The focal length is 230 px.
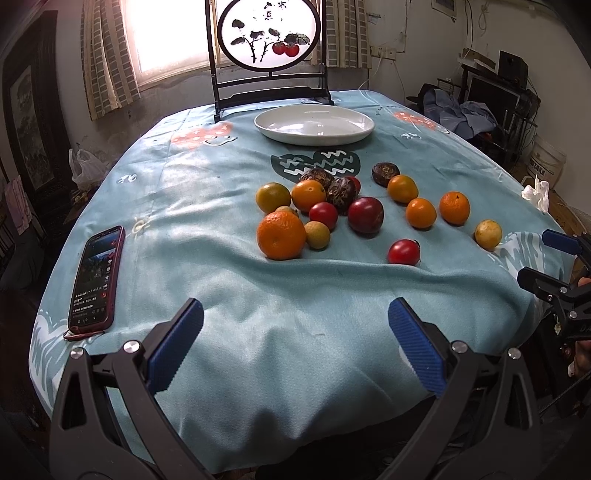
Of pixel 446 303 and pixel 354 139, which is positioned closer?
pixel 446 303

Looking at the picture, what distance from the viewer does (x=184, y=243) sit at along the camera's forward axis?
0.769 ft

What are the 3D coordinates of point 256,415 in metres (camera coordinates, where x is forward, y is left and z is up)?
(0.109, 0.025, -0.115)

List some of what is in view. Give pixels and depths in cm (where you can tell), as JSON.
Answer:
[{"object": "big orange", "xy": [281, 235], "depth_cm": 19.8}, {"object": "desk", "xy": [221, 184], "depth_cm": 32.0}, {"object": "dark red plum", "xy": [365, 215], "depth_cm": 22.1}, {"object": "small yellowish fruit", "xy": [317, 235], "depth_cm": 21.8}, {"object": "phone", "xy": [96, 278]}]

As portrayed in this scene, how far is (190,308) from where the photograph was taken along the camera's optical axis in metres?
0.095

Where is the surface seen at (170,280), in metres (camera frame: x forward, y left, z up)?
(0.203, 0.127, -0.047)

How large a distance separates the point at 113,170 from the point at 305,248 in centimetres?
47.6

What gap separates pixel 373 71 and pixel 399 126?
1.008 meters

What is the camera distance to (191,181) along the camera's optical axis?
1.081 feet

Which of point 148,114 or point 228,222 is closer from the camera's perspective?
point 228,222

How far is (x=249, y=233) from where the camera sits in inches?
9.73

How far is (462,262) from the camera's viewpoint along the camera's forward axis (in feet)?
0.632

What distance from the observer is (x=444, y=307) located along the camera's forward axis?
6.13 inches

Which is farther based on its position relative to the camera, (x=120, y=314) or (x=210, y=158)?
(x=210, y=158)

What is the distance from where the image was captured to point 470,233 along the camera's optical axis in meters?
0.231

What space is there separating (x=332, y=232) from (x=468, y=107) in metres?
1.490

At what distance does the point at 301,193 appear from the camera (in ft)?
0.823

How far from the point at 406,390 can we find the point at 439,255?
149 mm
